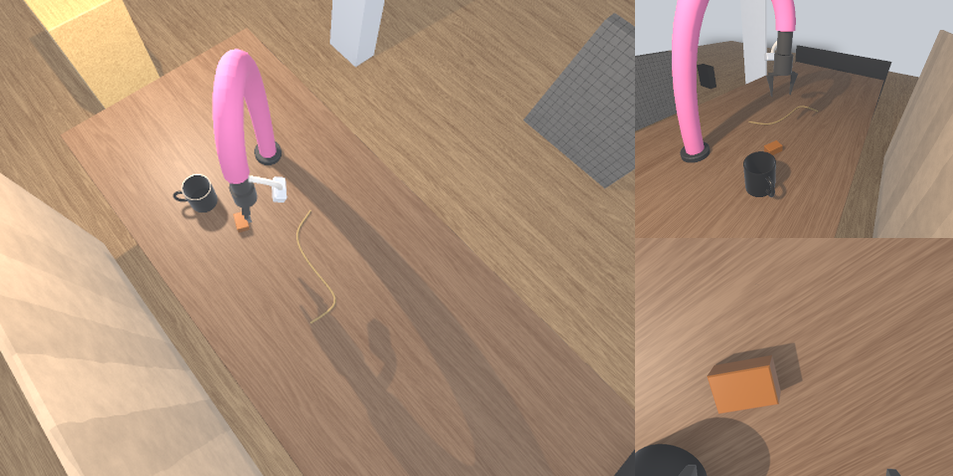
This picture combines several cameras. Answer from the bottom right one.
gripper advance to level with the block (centimeters): 16.6
the block left-right offset from the fingertips (centimeters): 4.2 to the left
